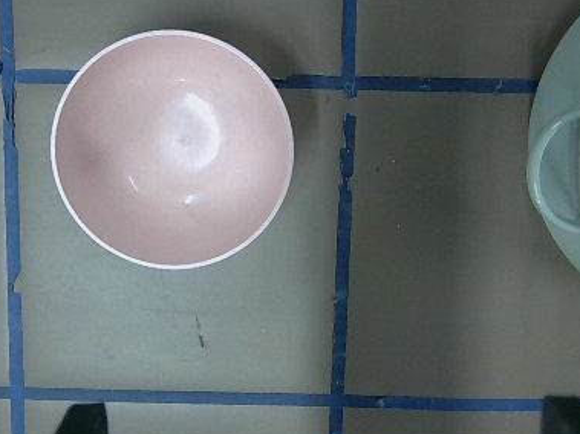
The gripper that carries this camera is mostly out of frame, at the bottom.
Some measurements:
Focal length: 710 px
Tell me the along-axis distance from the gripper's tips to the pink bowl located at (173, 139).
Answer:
34.0 cm
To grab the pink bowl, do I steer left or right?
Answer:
Left
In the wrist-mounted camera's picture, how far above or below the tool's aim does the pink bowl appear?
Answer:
3.7 cm up
